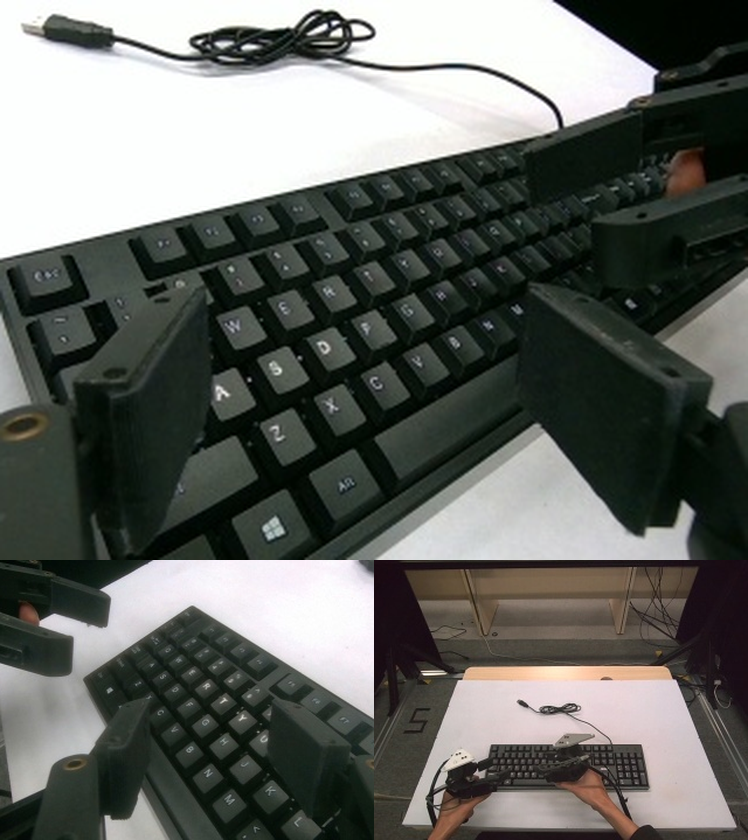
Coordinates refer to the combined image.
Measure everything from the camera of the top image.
(1) The letter keys at (332, 293) — depth?
Solution: 18.3 cm
(2) Is the surface at (1, 130) more distant from the camera than 50 cm? Reply YES or NO.
Solution: NO
(3) between the surface at (383, 38) and the surface at (603, 422) which is further from camera
Solution: the surface at (383, 38)
(4) Compare the surface at (259, 507) with the surface at (498, 392): which one is closer to the camera?
Solution: the surface at (259, 507)
(5) How far does the camera sit from the surface at (266, 96)?
Solution: 29.2 cm
(6) What's the depth of the surface at (280, 160) in this frame?
Solution: 25.8 cm
(7) Distance, the surface at (498, 392) to the letter keys at (332, 293)?
Solution: 6.8 cm
